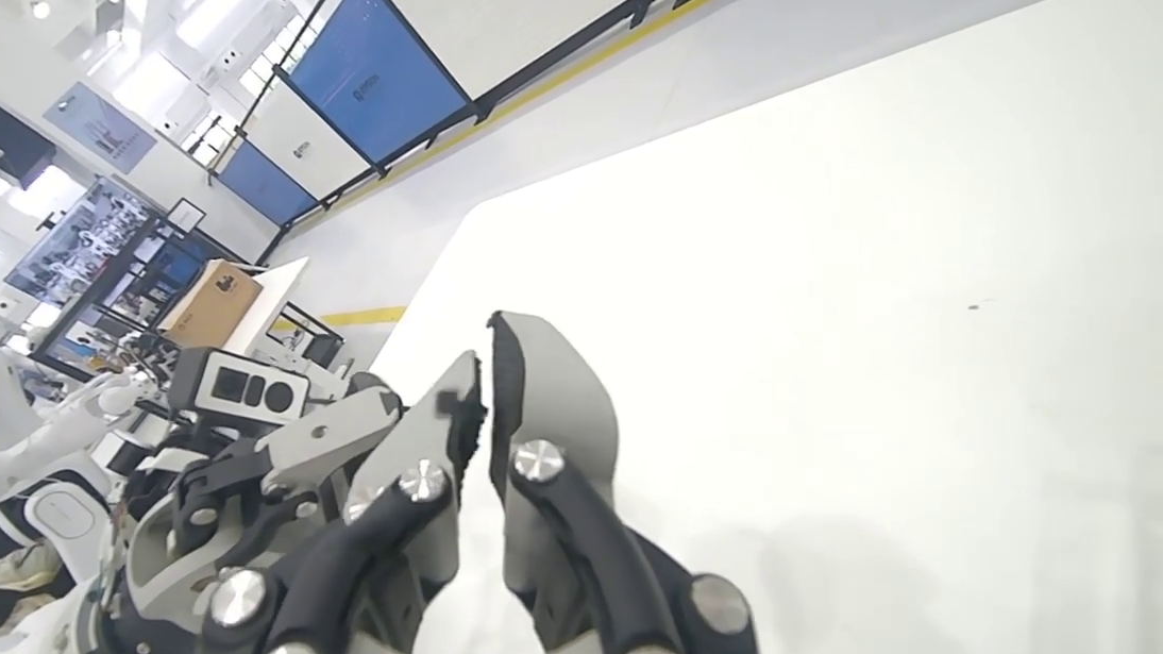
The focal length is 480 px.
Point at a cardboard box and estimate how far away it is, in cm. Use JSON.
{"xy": [220, 299], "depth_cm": 157.2}
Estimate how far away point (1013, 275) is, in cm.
22.1
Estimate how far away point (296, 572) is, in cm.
7.6
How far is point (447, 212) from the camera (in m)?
2.710
